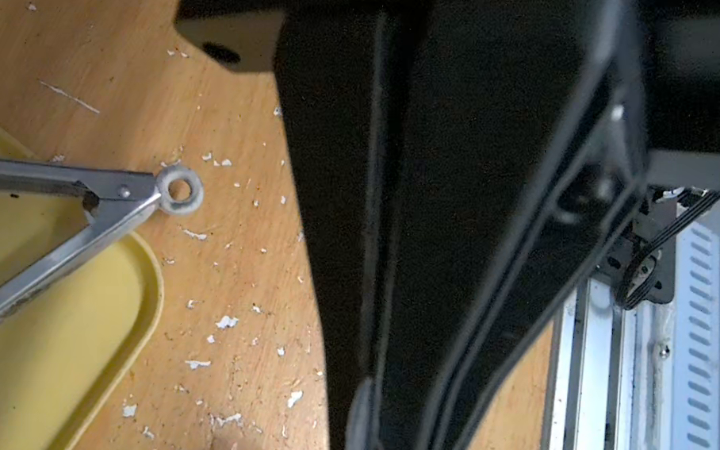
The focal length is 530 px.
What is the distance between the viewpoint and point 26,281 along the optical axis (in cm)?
19.5

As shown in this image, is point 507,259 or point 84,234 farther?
point 84,234

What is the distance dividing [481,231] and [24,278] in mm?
195

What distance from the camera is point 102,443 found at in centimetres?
21.1

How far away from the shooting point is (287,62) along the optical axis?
0.083 meters

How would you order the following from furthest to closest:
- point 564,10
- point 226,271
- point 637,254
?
point 637,254 → point 226,271 → point 564,10

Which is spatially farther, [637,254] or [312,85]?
[637,254]

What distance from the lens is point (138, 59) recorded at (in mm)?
283

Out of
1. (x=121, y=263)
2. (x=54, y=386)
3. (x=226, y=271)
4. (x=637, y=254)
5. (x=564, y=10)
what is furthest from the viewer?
(x=637, y=254)

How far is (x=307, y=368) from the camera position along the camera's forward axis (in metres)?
0.271

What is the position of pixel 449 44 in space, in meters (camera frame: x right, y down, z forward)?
(0.010, -0.021, 0.073)

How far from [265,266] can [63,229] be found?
102mm

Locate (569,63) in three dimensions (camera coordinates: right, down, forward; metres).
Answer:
(0.023, -0.017, 0.068)

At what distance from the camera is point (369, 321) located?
8.1 cm

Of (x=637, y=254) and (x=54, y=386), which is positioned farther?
(x=637, y=254)

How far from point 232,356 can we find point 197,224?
67 mm

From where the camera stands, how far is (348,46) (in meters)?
0.078

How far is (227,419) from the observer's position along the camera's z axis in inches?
9.54

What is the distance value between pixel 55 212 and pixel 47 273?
44 mm

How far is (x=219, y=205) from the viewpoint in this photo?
10.93 inches

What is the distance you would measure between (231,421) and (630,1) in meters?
0.225

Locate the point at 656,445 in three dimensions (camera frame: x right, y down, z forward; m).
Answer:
(0.178, 0.129, 0.354)
